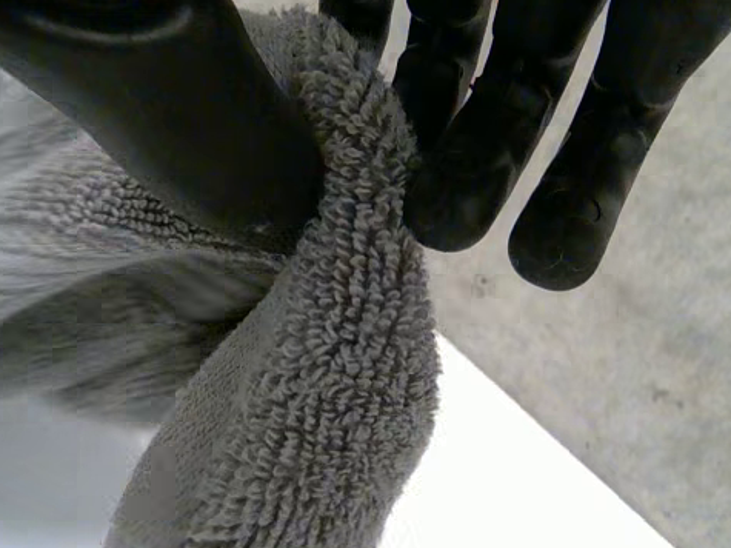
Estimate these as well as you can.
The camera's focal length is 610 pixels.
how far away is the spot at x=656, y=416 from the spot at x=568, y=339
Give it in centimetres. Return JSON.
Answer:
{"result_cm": 10.7}
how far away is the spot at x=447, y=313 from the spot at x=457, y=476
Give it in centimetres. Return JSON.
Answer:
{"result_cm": 20.8}
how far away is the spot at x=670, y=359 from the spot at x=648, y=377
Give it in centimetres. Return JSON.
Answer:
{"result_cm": 2.7}
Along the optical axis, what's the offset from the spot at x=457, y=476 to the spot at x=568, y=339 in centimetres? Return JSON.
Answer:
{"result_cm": 10.4}
